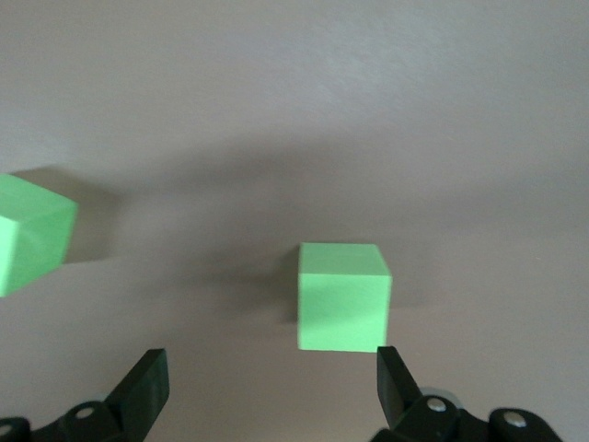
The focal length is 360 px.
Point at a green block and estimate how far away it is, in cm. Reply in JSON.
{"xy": [344, 278], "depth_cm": 23.6}
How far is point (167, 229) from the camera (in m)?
0.288
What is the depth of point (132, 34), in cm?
24.7
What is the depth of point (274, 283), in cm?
30.0
